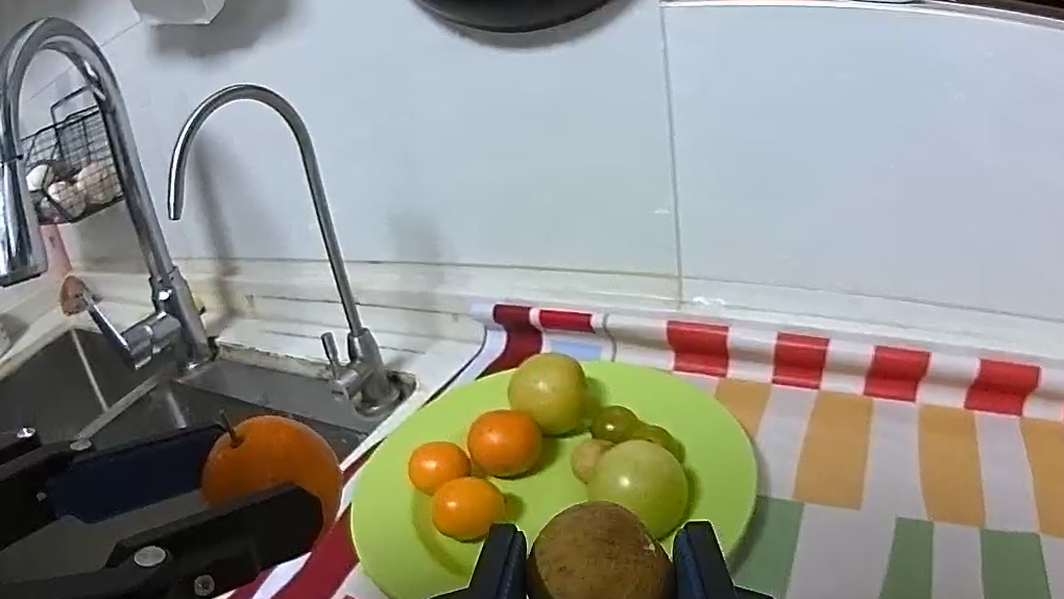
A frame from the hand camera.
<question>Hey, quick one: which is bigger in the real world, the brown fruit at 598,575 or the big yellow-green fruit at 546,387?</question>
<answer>the big yellow-green fruit</answer>
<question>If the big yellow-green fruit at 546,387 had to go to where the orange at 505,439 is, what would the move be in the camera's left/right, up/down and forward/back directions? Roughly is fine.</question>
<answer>left 2 cm, then down 3 cm, then back 2 cm</answer>
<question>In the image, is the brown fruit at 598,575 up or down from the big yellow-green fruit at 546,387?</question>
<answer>down</answer>
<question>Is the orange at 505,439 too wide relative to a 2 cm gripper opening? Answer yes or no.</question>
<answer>yes</answer>
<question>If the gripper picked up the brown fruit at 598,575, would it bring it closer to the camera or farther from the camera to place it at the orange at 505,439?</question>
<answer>farther</answer>
